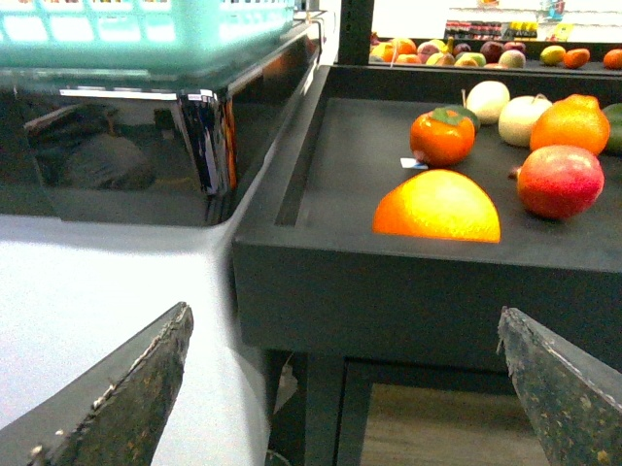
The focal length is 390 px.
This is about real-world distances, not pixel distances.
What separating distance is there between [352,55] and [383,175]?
527 millimetres

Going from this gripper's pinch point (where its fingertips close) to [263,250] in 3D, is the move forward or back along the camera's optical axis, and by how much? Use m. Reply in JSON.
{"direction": "forward", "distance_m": 0.109}

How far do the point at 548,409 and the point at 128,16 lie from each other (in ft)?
0.769

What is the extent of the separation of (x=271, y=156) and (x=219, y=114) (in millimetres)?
156

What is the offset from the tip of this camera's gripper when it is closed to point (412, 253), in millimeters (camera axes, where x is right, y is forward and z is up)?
(47, 109, 12)

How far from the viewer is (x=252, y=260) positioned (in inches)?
8.43

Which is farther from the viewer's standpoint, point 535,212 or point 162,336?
point 535,212

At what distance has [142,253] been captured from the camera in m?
0.223

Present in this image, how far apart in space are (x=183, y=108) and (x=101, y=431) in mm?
150

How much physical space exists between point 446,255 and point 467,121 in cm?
34.5

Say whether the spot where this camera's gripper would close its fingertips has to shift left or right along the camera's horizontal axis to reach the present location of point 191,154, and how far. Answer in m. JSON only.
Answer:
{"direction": "left", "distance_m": 0.068}

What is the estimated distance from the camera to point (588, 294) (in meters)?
0.209

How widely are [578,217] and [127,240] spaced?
1.356 feet

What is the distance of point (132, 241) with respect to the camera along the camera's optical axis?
220 mm

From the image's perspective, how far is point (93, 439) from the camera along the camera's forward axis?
0.063m

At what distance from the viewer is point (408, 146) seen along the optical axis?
57.0cm

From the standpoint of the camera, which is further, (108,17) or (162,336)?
(108,17)

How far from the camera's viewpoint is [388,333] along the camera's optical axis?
9.18 inches

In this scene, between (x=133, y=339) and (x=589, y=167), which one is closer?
(x=133, y=339)

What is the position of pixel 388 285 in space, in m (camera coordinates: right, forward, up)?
(0.044, 0.218, -0.028)

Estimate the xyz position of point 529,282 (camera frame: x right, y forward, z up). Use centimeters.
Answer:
(12.0, 21.0, -2.5)

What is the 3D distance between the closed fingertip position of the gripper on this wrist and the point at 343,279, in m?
0.117

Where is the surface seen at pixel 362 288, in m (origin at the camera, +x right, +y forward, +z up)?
(0.030, 0.220, -0.030)

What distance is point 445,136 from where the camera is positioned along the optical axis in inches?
18.76

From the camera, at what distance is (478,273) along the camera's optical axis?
21.1cm

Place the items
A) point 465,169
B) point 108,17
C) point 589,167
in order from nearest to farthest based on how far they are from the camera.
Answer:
point 108,17 < point 589,167 < point 465,169

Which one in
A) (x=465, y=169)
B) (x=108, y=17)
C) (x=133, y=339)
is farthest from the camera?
(x=465, y=169)
